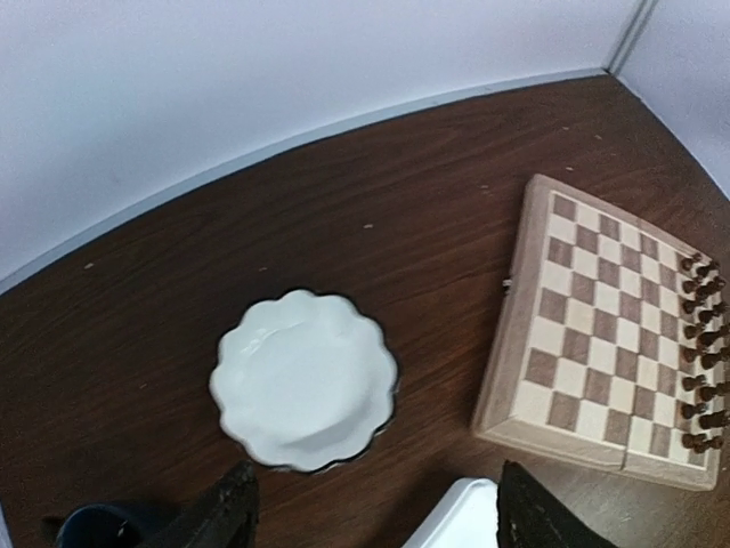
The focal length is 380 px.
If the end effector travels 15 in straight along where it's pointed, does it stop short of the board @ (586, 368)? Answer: No.
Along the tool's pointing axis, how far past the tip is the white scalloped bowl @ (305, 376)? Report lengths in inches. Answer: The white scalloped bowl is 7.2 in ahead.
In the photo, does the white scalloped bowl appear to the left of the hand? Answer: Yes.
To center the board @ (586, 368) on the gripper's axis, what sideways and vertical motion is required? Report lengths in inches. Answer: The in-plane displacement from the gripper axis to the board @ (586, 368) amounts to 7.3 in to the right and 4.1 in down.
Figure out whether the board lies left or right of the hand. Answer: From what I can see, right.
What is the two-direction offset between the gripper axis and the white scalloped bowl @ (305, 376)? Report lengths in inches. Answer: The gripper should go 2.4 in to the left and 4.1 in down.
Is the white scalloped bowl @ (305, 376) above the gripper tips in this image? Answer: Yes.
